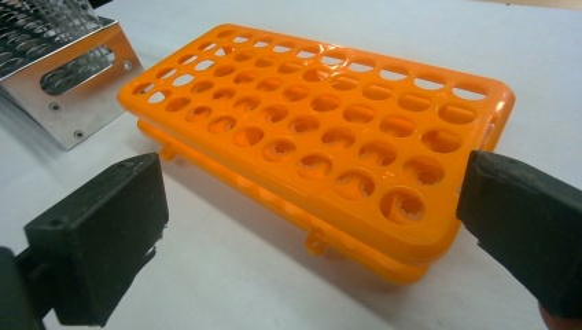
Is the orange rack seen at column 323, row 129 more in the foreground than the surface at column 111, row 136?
Yes.
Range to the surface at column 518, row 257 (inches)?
Its depth is about 2.6 in.
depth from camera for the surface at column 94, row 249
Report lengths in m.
I'd estimate 0.061 m.
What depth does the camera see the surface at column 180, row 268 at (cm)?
About 17.5 cm from the camera.
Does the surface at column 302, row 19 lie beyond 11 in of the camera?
Yes.
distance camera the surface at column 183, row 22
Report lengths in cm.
Estimated at 42.5 cm.
